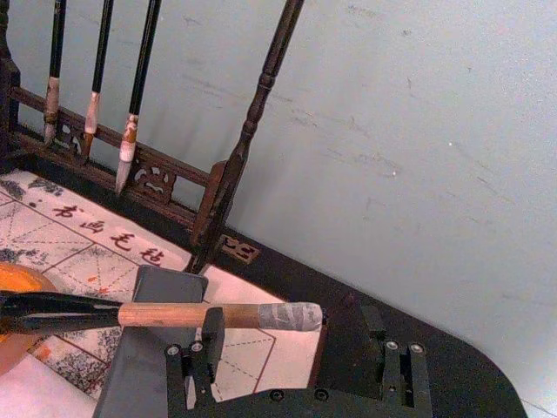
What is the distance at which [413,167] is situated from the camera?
37.7cm

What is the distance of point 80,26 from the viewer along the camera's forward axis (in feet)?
1.374

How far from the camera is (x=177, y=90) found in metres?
0.419

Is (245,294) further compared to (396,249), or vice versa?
(396,249)

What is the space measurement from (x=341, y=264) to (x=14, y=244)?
0.349 meters

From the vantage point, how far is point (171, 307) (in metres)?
0.194

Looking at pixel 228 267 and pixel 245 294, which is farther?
pixel 228 267

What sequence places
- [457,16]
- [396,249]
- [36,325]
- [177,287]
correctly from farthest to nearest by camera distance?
[396,249] > [457,16] > [177,287] > [36,325]

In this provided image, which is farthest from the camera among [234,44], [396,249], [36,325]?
[396,249]

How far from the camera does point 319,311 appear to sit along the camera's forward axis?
182mm

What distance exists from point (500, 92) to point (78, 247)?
43.5 cm

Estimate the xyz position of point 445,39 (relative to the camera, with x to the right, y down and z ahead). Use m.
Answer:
(0.162, -0.164, 0.327)

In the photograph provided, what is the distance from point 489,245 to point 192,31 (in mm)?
414

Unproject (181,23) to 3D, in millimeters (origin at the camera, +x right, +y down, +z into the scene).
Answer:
(-108, -212, 388)

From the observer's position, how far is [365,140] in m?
0.381

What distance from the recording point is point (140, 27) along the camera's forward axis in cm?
40.2

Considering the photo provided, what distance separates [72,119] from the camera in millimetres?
324

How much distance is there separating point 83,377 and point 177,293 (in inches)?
3.33

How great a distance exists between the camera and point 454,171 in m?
0.366

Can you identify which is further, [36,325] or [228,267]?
[228,267]

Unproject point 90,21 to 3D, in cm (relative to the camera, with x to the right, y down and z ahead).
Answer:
(-22.7, -23.0, 41.4)

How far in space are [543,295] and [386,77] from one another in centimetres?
30.4

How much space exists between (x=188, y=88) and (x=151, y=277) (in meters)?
0.261
